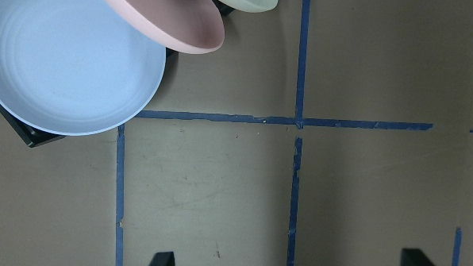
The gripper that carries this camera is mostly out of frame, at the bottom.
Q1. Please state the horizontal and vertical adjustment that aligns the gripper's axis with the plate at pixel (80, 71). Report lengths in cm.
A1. left by 23.9 centimetres, up by 9.4 centimetres

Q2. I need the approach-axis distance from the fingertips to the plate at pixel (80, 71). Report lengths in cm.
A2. 31.9 centimetres

